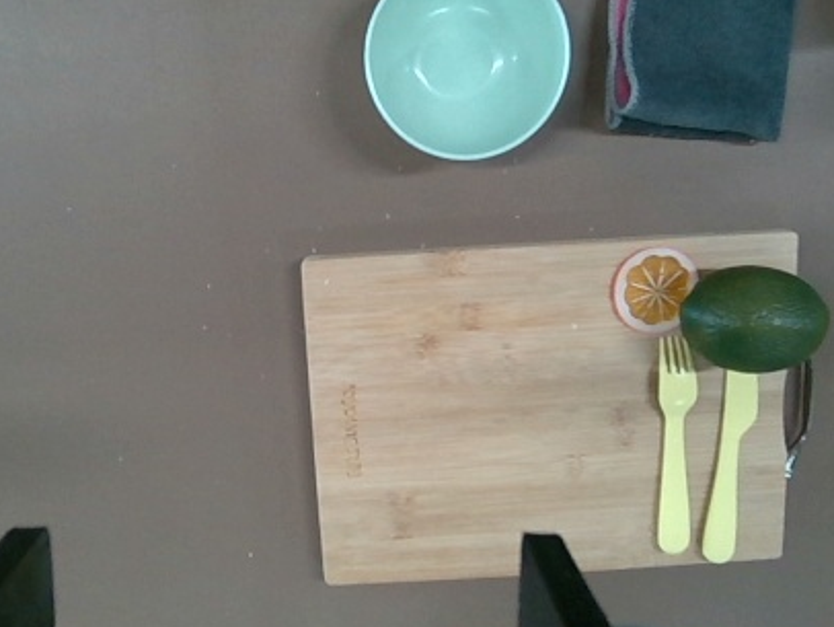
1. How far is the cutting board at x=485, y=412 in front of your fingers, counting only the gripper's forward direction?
14.6 inches
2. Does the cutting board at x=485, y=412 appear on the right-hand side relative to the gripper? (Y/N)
Y
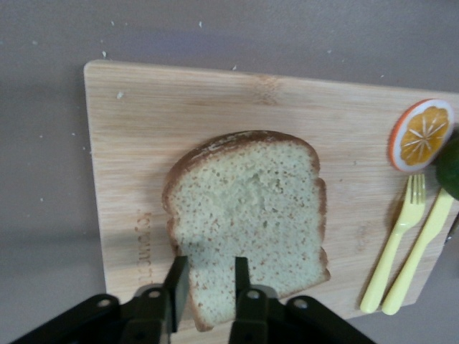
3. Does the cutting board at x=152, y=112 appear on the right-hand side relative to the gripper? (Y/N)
N
